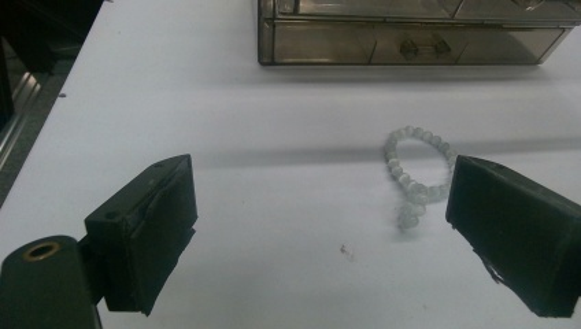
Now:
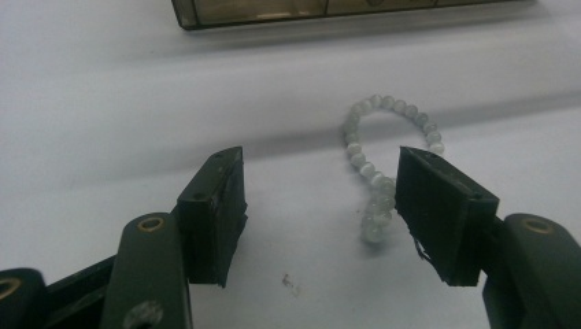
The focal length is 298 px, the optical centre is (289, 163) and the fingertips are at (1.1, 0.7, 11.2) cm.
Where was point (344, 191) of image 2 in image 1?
[385, 193]
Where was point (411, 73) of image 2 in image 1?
[436, 112]
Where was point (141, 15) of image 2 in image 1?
[227, 51]
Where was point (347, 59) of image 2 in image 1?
[386, 98]
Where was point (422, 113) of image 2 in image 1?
[445, 142]
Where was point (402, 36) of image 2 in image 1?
[429, 84]
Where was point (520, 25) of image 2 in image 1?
[524, 84]
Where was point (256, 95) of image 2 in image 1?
[316, 117]
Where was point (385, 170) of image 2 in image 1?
[418, 179]
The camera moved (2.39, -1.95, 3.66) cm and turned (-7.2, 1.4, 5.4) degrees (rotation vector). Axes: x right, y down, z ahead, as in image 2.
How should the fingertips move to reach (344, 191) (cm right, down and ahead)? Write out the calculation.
Match in image 1: (385, 193)
Lens distortion: small
Corrected for the turn = (385, 193) rotated by (7.2, -1.4, -5.4) degrees = (377, 147)
Parallax in y = 147 - 191 = -44 px
Pixels from centre = 147 - 163 = -16 px
Depth = (focal length * move down - pixels from centre * move ahead) / parallax = (298 * (-1.95) - (-16) * 3.66) / (-44) = (-581.1 - (-58.56)) / (-44) = -522.54 / (-44) = 11.9 cm
Right of the camera = (x - centre x) * depth / focal length = (344 - 289) * 11.9 / 298 = 2.2 cm
Down from the camera = (y - centre y) * depth / focal length = (191 - 163) * 11.9 / 298 = 1.1 cm
From the fingertips = (right, down, depth) - fingertips = (2.2, 1.1, 11.9) - (1.1, 0.7, 11.2) = (1.1, 0.4, 0.7) cm
Between the fingers? yes
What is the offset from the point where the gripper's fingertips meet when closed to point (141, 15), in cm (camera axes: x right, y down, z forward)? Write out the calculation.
Match in image 1: (227, 51)
Lens distortion: small
Corrected for the turn = (227, 51) rotated by (7.2, -1.4, -5.4) degrees = (203, 12)
Parallax in x = 203 - 141 = 62 px
Pixels from centre = 203 - 289 = -86 px
Depth = (focal length * move right - pixels from centre * move ahead) / parallax = (298 * 2.39 - (-86) * 3.66) / 62 = (712.22 - (-314.76)) / 62 = 1026.98 / 62 = 16.6 cm
Right of the camera ~ -8.3 cm
Down from the camera ~ -8.4 cm
From the fingertips = (right, down, depth) - fingertips = (-8.3, -8.4, 16.6) - (1.1, 0.7, 11.2) = (-9.4, -9.1, 5.4) cm
Between the fingers? no
